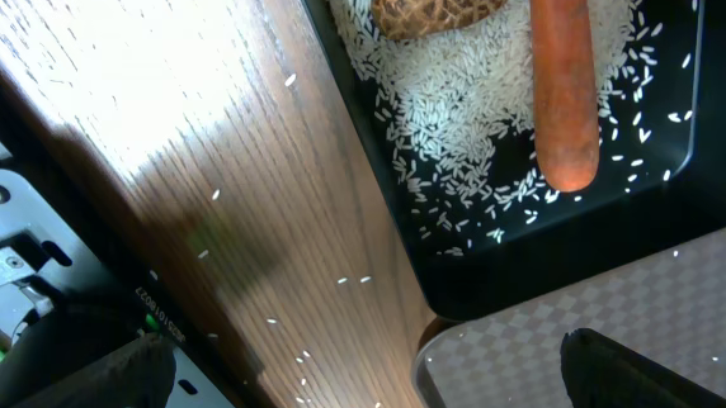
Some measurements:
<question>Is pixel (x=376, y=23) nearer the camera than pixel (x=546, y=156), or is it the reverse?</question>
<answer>Pixel (x=376, y=23).</answer>
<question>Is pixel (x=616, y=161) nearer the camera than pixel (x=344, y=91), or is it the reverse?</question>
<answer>Pixel (x=344, y=91).</answer>
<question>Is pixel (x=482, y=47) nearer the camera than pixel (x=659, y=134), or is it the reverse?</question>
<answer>Pixel (x=482, y=47).</answer>
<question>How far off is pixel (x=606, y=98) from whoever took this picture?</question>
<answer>~0.212 metres.</answer>
